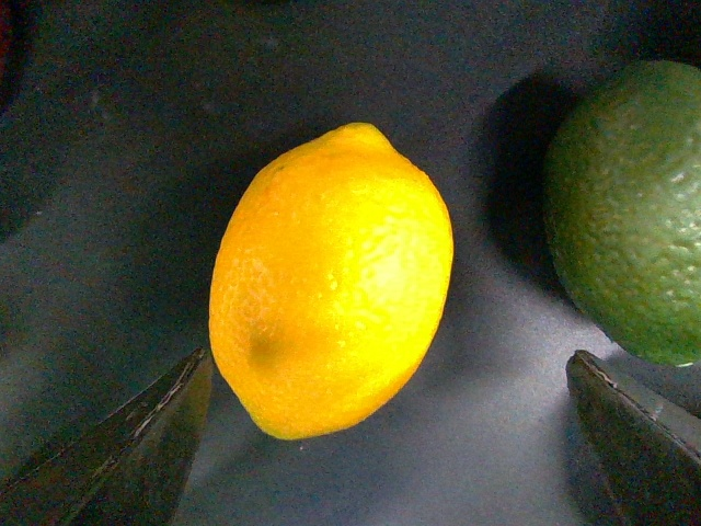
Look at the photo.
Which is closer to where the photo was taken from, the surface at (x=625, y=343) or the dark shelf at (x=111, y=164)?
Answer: the surface at (x=625, y=343)
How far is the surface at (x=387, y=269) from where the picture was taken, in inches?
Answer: 4.0 in
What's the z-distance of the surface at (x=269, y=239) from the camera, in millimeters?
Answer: 105 mm
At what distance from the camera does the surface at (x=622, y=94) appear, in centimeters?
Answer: 11.1 cm
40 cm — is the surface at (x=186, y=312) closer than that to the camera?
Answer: yes
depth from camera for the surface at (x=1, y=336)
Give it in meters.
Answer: 0.190 m
